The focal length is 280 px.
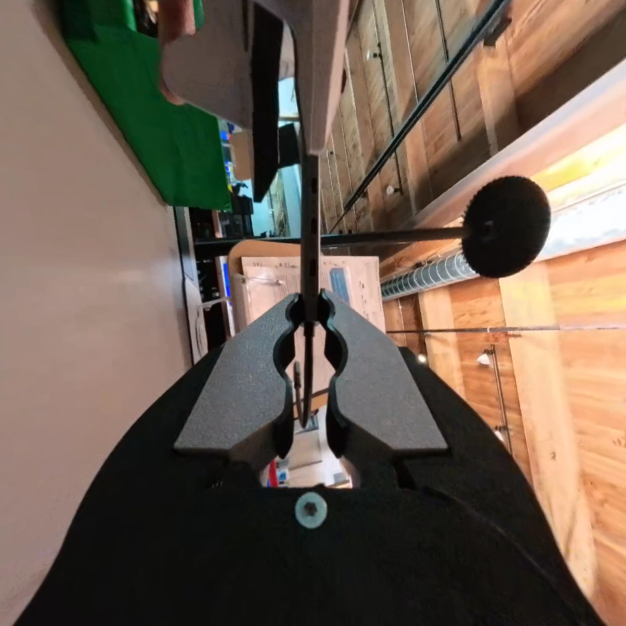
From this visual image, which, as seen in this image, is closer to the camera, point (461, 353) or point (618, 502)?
point (618, 502)

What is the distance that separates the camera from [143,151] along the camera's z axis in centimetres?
32.9

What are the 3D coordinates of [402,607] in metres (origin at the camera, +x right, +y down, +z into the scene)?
(0.013, 0.042, 0.039)

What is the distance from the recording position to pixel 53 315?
0.500ft

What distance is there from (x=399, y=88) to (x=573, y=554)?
5.404 metres

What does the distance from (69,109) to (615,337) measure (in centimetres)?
306.6

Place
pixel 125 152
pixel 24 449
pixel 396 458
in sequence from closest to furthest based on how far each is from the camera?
pixel 396 458 → pixel 24 449 → pixel 125 152

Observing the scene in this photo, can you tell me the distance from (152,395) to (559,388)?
3.175 m

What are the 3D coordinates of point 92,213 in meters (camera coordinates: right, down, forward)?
(-0.170, -0.076, 0.212)

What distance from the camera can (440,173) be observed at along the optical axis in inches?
142.10

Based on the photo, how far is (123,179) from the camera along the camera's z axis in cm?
28.5

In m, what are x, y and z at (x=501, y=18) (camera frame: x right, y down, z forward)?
(1.579, -2.478, 2.395)

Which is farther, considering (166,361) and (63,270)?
(166,361)

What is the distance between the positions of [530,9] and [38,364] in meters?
3.925

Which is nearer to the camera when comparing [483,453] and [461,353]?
[483,453]

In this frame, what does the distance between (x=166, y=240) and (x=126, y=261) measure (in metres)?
0.181

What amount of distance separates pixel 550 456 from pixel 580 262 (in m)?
1.636

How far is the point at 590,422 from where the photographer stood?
2.280 meters

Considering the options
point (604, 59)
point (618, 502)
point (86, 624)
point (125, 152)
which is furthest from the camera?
point (618, 502)

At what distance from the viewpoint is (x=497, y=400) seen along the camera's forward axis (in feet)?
10.344

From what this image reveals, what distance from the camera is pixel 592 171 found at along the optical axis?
1662 millimetres

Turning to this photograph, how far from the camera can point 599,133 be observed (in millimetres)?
1581

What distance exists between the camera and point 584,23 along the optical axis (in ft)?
6.756
